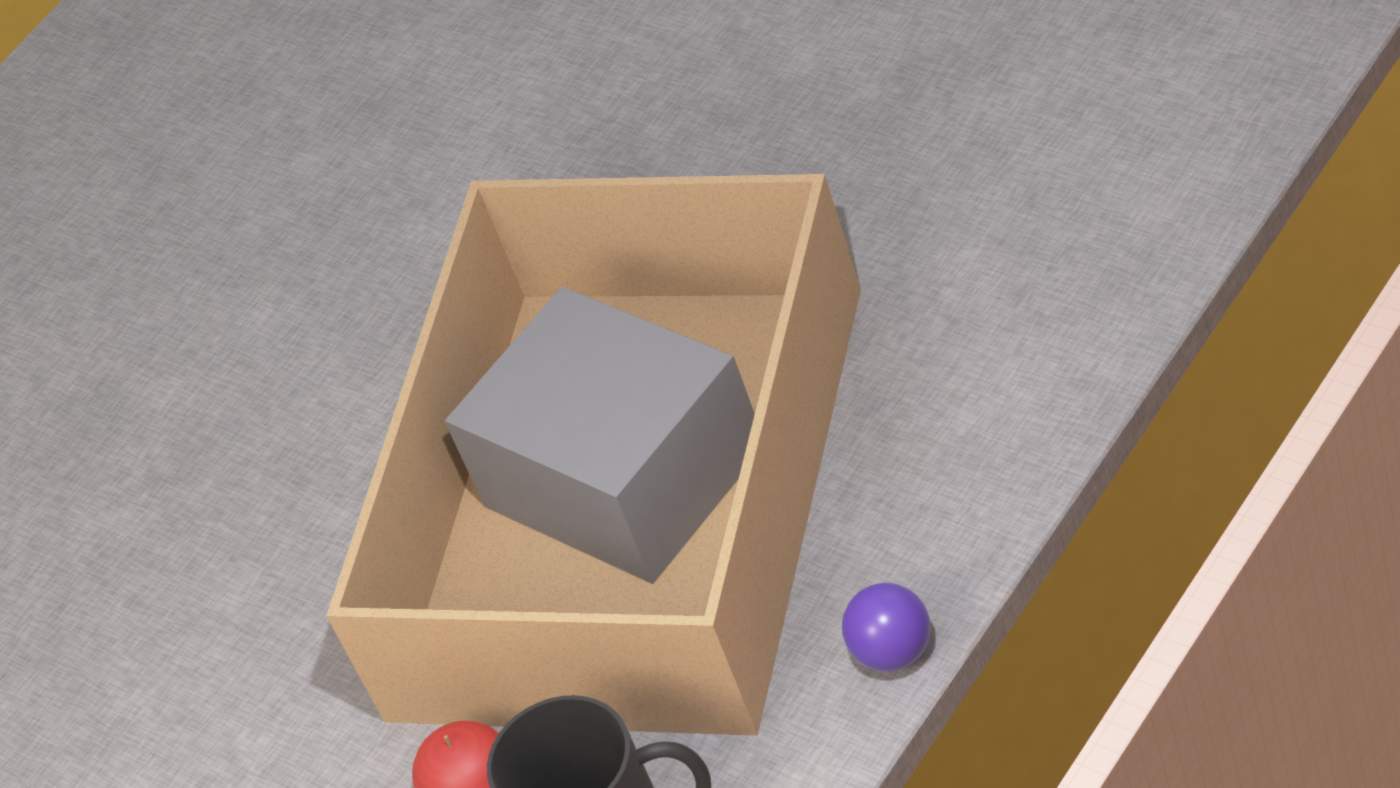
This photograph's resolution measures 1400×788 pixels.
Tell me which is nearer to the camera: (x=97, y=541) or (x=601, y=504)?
(x=601, y=504)

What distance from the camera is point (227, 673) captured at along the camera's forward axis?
2.316 metres

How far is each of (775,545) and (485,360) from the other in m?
0.306

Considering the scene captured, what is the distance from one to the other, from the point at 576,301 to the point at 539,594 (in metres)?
0.203

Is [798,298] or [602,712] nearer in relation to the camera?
[602,712]

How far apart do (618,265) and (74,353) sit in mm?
439

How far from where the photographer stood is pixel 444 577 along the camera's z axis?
2.320 metres

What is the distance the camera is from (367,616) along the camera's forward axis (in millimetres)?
2158

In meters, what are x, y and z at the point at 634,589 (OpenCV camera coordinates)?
(-0.044, 0.131, 2.271)

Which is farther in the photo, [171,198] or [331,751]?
[171,198]

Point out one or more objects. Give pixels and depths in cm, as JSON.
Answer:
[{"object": "ball", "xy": [886, 627], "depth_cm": 213.9}]

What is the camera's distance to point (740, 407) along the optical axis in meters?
2.283

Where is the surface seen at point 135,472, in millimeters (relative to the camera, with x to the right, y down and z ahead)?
(-410, 57, 2461)

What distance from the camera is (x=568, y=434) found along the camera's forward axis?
2.245 meters

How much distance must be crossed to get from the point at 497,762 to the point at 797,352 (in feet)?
1.190

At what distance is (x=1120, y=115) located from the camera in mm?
2450

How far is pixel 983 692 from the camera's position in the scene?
3.201 meters

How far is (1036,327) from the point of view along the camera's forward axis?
2.338 metres
